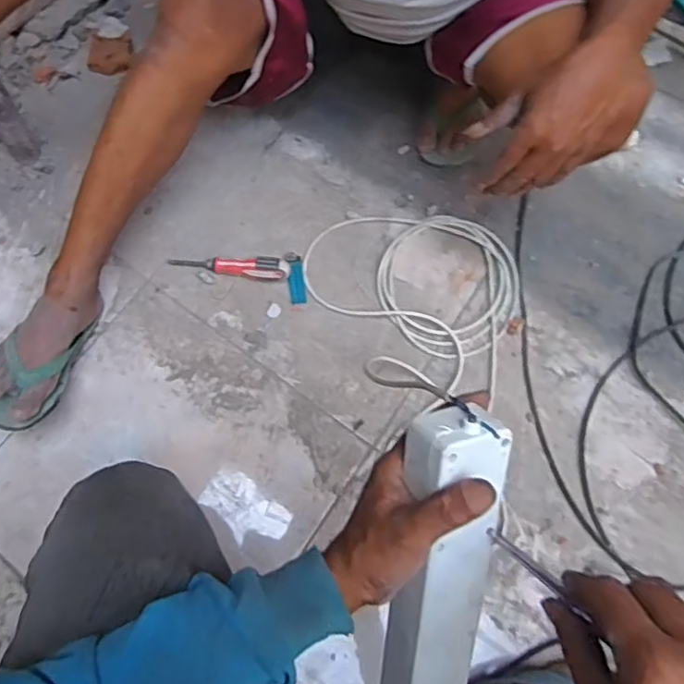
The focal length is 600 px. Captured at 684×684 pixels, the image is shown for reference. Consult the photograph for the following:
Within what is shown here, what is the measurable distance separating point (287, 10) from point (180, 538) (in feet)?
2.10

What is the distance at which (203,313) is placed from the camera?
0.86 m

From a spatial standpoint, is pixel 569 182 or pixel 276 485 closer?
pixel 276 485

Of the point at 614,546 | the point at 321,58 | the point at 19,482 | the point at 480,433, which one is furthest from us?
the point at 321,58

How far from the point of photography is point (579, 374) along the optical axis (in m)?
0.92

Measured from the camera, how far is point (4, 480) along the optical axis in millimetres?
767

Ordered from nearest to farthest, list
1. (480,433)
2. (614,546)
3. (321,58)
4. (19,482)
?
(480,433) < (19,482) < (614,546) < (321,58)

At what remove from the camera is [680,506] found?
88.7 centimetres

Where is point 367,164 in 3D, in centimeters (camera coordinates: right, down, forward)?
(3.7, -29.4, 97.7)

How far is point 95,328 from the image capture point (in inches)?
32.75

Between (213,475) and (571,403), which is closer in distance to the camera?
(213,475)

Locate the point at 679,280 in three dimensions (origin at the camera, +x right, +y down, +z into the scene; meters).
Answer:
(0.477, -0.099, 0.975)

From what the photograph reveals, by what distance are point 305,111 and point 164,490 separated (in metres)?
0.73

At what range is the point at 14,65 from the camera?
0.93 m

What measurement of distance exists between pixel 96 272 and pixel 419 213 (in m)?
0.50

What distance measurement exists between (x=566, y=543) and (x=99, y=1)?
3.732 ft

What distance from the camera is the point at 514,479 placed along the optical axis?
33.90 inches

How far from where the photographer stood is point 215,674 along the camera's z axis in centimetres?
40.1

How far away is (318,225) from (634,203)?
0.49 metres

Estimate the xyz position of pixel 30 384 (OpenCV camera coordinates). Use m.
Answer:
(-0.387, 0.053, 0.703)

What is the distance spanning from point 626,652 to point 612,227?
783 mm

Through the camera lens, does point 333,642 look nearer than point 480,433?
No

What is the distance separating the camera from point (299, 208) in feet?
3.07
